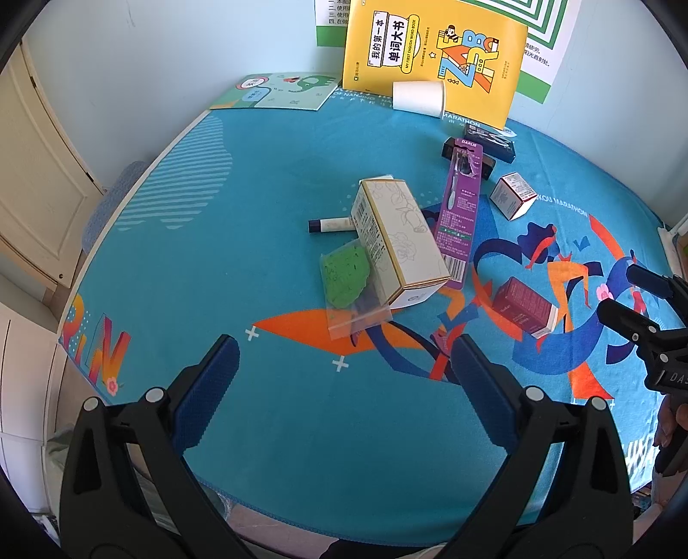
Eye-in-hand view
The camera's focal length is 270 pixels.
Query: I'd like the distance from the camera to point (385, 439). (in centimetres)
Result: 18.8 centimetres
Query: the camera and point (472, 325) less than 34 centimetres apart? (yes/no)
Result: Yes
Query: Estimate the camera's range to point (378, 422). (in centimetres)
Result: 19.6 centimetres
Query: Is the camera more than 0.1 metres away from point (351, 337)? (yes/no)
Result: Yes
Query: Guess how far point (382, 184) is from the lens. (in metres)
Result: 0.241 metres
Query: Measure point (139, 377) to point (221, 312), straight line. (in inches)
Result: 5.0 inches
